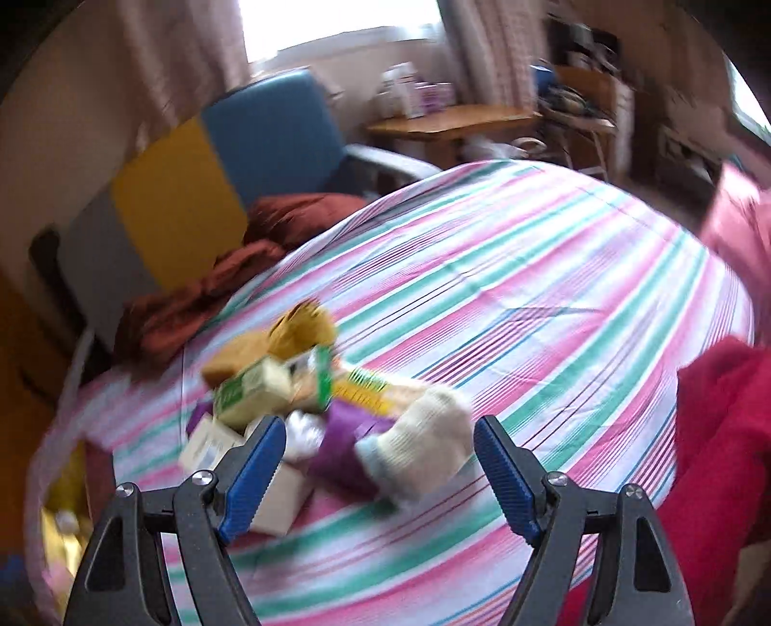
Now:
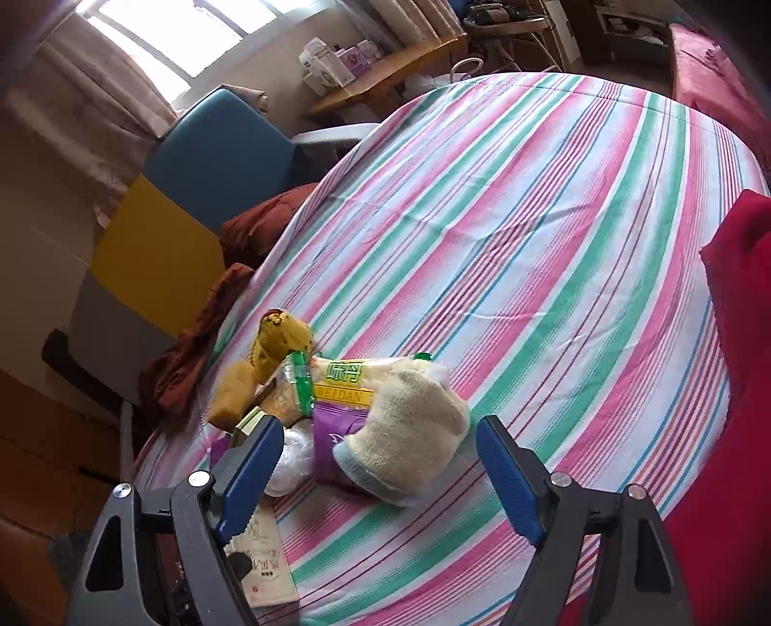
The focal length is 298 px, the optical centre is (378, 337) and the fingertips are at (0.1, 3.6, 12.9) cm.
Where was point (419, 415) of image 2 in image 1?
[447, 431]
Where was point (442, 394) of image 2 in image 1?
[467, 420]
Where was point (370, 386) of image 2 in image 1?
[391, 399]
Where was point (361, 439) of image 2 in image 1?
[391, 440]
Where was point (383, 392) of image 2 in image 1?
[421, 405]
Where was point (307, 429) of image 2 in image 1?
[316, 420]
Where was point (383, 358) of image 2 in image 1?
[404, 379]
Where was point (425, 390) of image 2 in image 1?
[456, 413]
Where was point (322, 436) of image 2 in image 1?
[337, 431]
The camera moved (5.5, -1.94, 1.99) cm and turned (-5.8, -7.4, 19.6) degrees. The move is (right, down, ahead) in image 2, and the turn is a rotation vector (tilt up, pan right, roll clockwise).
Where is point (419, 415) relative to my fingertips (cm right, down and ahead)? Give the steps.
Same point in image 1: (447, 431)
Lens distortion: small
Corrected for the turn = (447, 431) rotated by (5.8, 7.4, -19.6) degrees = (510, 367)
Disparity in x = 510 − 419 = 91 px
Pixels from centre = 510 − 378 = 132 px
Depth = (focal length × move right − pixels from centre × move ahead) / disparity = (298 × 5.5 − 132 × 1.99) / 91 = (1639 − 262.68) / 91 = 1376.32 / 91 = 15.1 cm
Right of the camera = (x − centre x) × depth / focal length = (419 − 378) × 15.1 / 298 = 2.1 cm
Down from the camera = (y − centre y) × depth / focal length = (415 − 337) × 15.1 / 298 = 4.0 cm
Offset = (right, down, depth) − fingertips = (2.1, 4.0, 15.1) − (0.1, 3.6, 12.9) = (2.0, 0.4, 2.2) cm
Between the fingers? no
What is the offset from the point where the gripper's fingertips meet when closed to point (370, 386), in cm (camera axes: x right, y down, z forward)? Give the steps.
Same point in image 1: (391, 399)
Lens distortion: small
Corrected for the turn = (391, 399) rotated by (5.8, 7.4, -19.6) degrees = (444, 355)
Disparity in x = 444 − 370 = 74 px
Pixels from centre = 444 − 378 = 66 px
Depth = (focal length × move right − pixels from centre × move ahead) / disparity = (298 × 5.5 − 66 × 1.99) / 74 = (1639 − 131.34) / 74 = 1507.66 / 74 = 20.4 cm
Right of the camera ≈ -0.6 cm
Down from the camera ≈ 3.5 cm
Offset = (right, down, depth) − fingertips = (-0.6, 3.5, 20.4) − (0.1, 3.6, 12.9) = (-0.7, -0.1, 7.5) cm
Between the fingers? no
